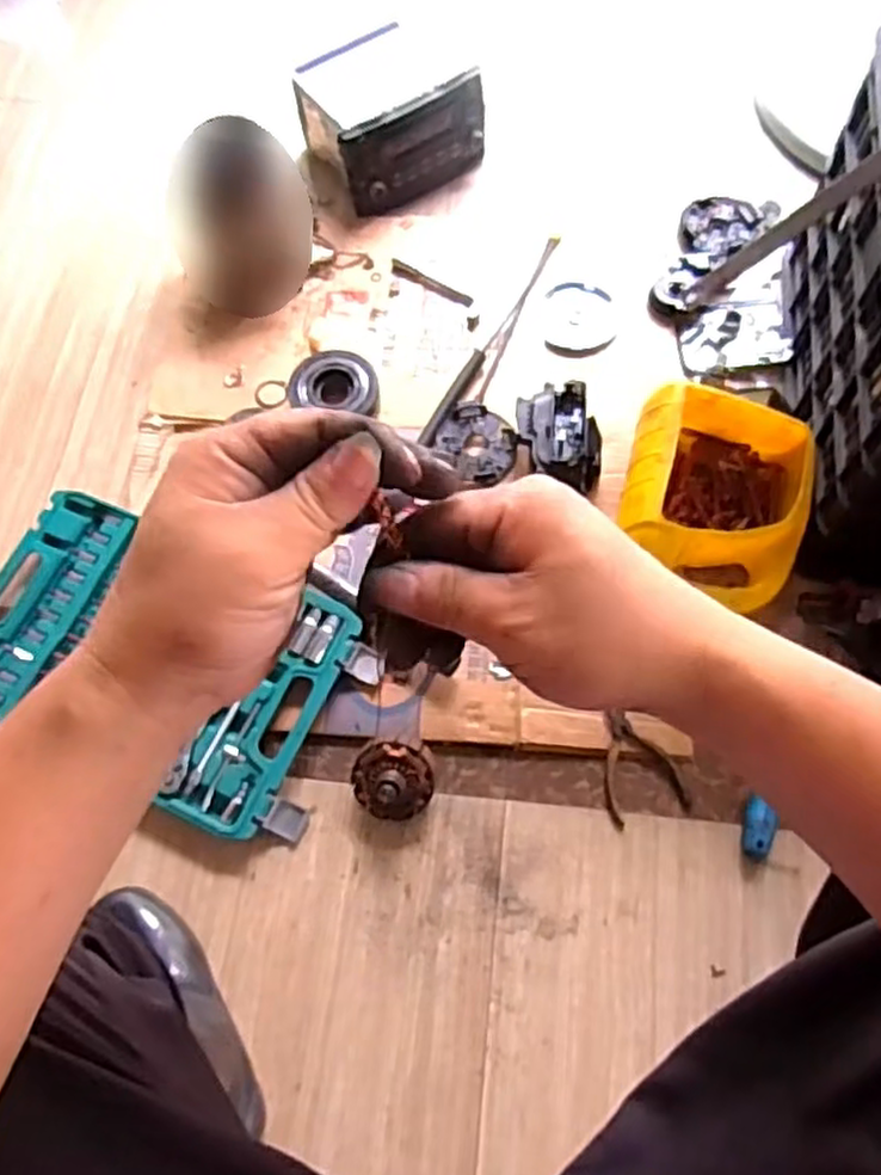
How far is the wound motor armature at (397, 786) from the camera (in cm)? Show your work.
Edges: (350, 780), (435, 780)
True size ≈ 8.0 cm
Size in pixels = 435 - 350 = 85 px
Focal length ≈ 840 px
Distance = focal length × true size / size in pixels = 840 × 8.0 / 85 = 79.1 cm
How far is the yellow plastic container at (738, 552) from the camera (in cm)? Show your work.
Edges: (774, 409), (712, 599)
True size ≈ 20.4 cm
Size in pixels = √((774 - 712)² + (599 - 409)²) = 200 px
Distance = focal length × true size / size in pixels = 840 × 20.4 / 200 = 85.7 cm
